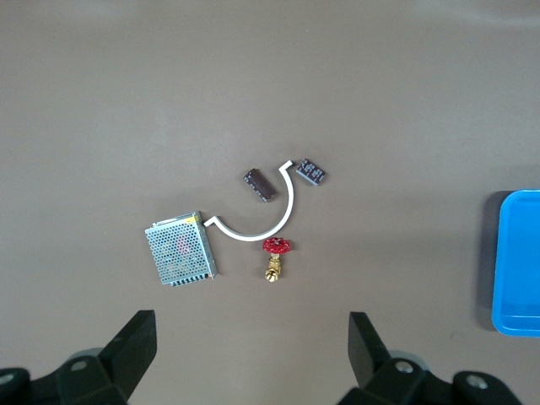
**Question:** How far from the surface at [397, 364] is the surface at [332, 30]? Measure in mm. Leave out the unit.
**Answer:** 592

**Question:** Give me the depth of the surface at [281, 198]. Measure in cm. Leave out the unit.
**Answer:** 61.4

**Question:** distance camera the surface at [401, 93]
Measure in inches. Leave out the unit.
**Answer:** 22.7

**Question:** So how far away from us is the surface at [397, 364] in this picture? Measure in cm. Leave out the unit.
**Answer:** 10.6

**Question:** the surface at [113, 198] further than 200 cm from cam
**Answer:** no

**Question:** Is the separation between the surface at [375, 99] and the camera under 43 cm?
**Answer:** no

